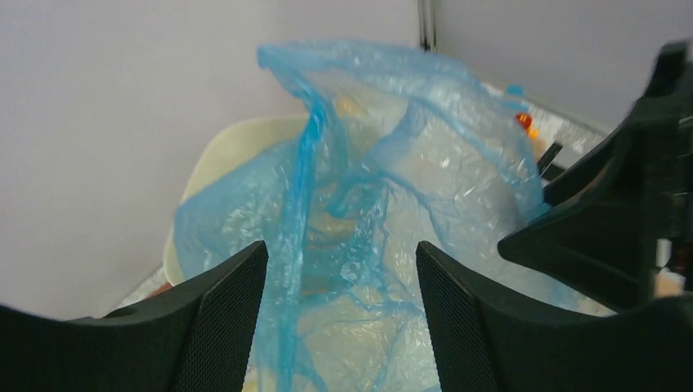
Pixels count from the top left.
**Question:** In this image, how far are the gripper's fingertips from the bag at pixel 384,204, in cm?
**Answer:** Distance is 13.5 centimeters.

